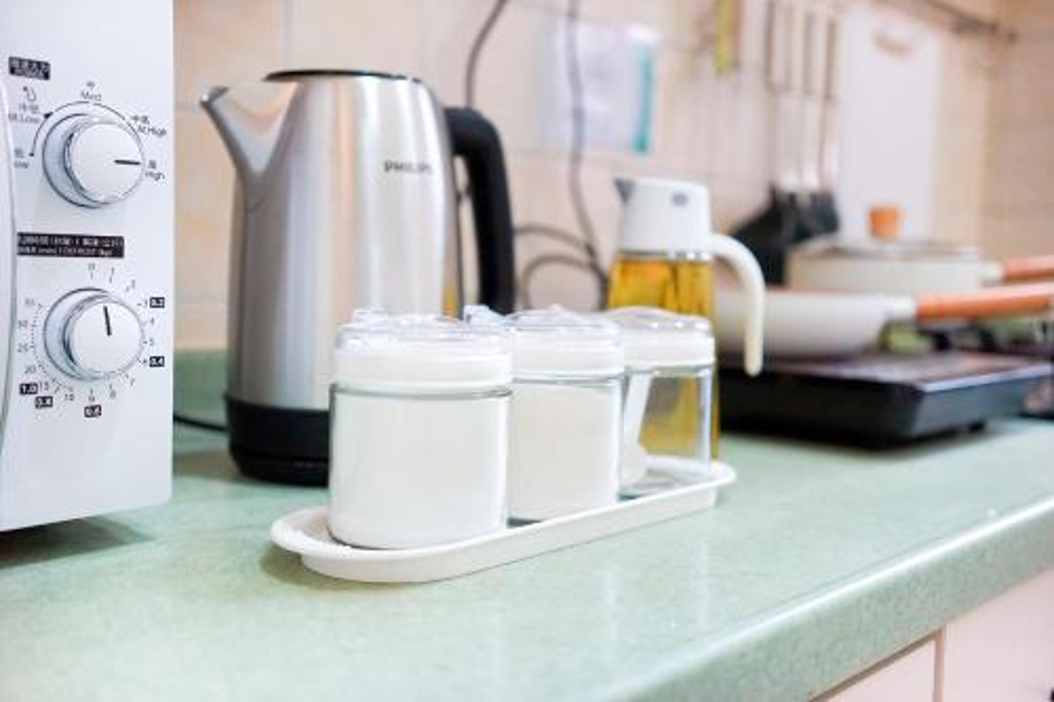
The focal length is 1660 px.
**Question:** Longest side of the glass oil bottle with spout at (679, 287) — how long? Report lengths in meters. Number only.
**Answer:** 0.184

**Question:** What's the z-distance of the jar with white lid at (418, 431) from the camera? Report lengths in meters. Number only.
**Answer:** 0.846

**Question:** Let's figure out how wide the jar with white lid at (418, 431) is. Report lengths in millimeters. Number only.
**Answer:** 90

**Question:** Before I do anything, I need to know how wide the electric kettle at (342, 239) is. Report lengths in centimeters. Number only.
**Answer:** 18.1

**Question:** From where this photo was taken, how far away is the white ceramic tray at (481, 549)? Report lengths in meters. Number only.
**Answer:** 0.864

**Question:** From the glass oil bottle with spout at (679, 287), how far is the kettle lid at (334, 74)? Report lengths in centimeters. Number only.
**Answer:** 29.0

